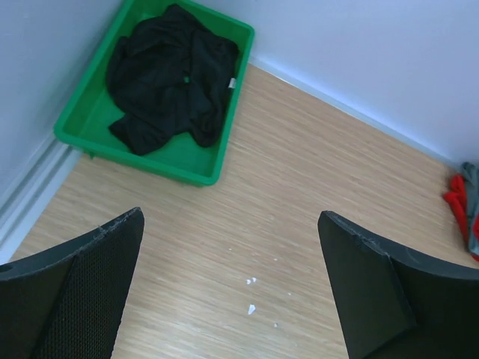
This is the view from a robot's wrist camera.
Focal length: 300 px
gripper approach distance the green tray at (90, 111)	321 mm
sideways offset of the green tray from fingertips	left 243 mm
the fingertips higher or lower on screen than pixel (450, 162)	lower
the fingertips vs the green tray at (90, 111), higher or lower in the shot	lower
